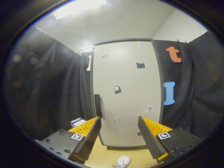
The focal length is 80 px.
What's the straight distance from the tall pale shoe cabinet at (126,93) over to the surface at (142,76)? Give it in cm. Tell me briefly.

Just about 11.9cm.

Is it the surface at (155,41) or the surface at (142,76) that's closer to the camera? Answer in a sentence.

The surface at (142,76) is in front.

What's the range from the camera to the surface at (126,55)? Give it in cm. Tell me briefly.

Roughly 35.5cm from the viewpoint.

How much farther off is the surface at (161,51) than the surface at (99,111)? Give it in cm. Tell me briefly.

37.5cm, approximately.

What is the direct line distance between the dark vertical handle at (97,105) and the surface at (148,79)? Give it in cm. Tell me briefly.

Looks like 28.1cm.

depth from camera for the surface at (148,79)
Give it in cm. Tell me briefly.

32.6cm.

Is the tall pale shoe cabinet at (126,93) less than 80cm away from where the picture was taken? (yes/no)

yes

